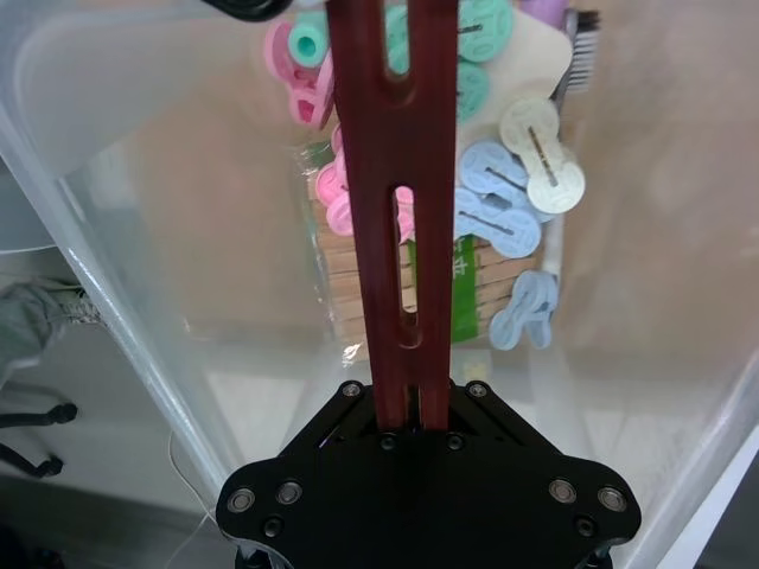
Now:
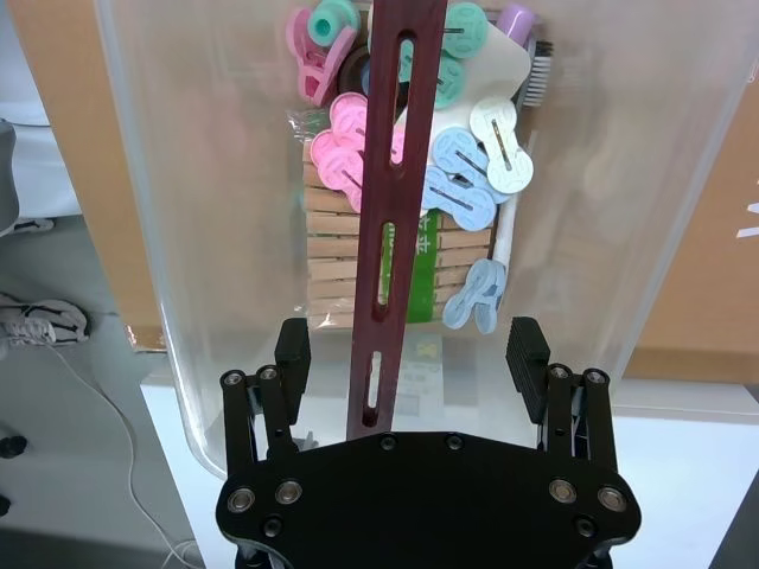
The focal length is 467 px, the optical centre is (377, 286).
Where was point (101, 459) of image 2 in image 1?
[144, 428]
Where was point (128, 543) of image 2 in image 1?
[167, 506]
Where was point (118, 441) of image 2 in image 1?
[160, 413]
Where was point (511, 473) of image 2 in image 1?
on the gripper
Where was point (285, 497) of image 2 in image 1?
on the gripper
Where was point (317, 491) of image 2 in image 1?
on the gripper
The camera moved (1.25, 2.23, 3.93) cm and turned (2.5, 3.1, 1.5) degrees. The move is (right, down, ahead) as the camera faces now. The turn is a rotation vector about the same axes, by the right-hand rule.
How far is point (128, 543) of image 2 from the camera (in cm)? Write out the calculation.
Match in image 1: (167, 506)
Lens distortion: small
Without the rotation = (167, 506) rotated by (-2.5, -3.1, -1.5) degrees = (137, 544)
Parallax in x = 137 - 128 = 9 px, too small to triangulate
Depth by eye ≈ 150.2 cm
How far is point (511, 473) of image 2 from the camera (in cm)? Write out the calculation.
Match in image 1: it moves with the camera, so can't triangulate
Depth by eye ≈ 11.3 cm
